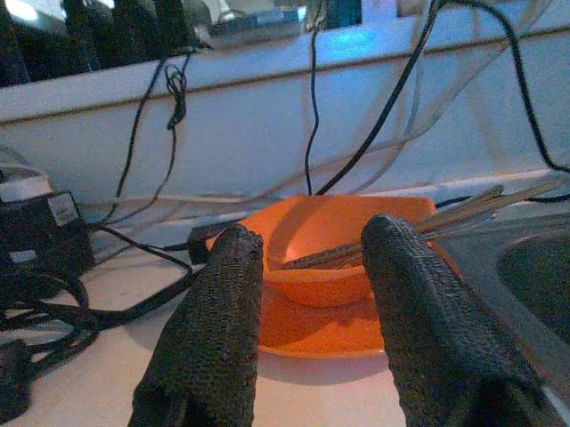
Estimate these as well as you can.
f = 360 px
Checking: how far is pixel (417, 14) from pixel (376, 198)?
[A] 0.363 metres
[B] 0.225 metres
[B] 0.225 metres
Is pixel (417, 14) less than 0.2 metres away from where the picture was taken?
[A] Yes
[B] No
[B] No
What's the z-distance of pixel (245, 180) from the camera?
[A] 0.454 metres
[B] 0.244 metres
[A] 0.454 metres
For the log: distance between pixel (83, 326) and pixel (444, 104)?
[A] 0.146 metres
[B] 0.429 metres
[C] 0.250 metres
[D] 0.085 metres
[B] 0.429 metres
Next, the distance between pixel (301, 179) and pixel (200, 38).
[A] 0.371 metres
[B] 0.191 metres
[B] 0.191 metres
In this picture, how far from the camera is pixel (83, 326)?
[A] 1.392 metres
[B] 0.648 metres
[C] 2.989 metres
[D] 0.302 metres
[D] 0.302 metres
